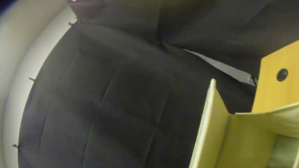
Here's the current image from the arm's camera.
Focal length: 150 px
camera-to-black cloth wall near x=105, y=112 distance: 0.87 m
the point at x=64, y=66 distance from viewpoint: 1.02 m
true distance the point at x=179, y=67 to the point at x=64, y=66: 0.83 m
the black cloth wall near x=105, y=112 ↔ the point at x=174, y=17 distance: 0.69 m
the point at x=174, y=17 z distance from camera: 0.69 m
depth to the point at x=161, y=129: 0.81 m
straight-line distance the point at x=211, y=32 to the point at x=120, y=123: 0.73 m
farther from viewpoint the point at x=106, y=79 vs the point at x=211, y=32: the point at x=106, y=79
